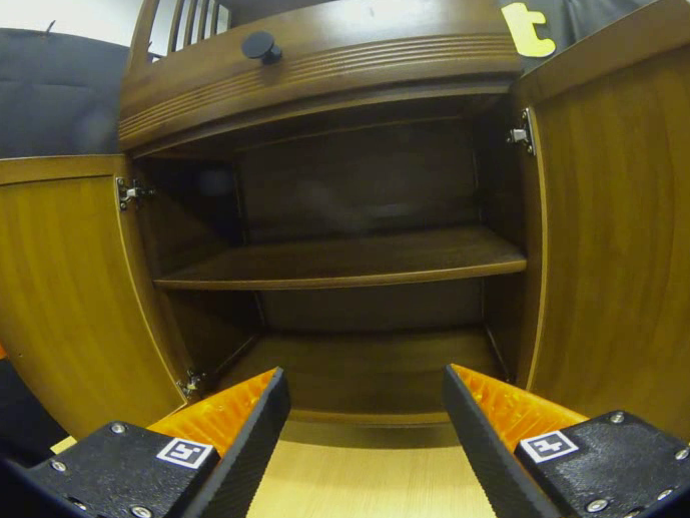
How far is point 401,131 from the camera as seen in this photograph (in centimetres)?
59.0

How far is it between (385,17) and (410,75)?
9.4cm

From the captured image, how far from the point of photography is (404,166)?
0.612m

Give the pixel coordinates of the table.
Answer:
[371,511]

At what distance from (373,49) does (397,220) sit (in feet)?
1.381

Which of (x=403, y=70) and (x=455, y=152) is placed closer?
(x=403, y=70)

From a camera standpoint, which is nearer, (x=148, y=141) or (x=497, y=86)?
(x=497, y=86)

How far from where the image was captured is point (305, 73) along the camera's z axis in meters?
0.285

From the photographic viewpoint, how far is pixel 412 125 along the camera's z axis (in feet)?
1.909

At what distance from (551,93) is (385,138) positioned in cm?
43.3

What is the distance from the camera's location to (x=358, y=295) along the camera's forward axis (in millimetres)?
745

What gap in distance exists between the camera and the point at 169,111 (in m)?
0.333

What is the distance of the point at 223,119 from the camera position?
329 mm

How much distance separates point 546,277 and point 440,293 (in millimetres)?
424

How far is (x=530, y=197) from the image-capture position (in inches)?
11.64

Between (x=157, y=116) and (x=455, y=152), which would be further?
(x=455, y=152)

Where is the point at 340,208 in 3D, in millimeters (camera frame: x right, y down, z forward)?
(-9, -117, 658)

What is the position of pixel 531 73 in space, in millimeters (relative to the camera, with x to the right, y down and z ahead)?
(171, -189, 210)
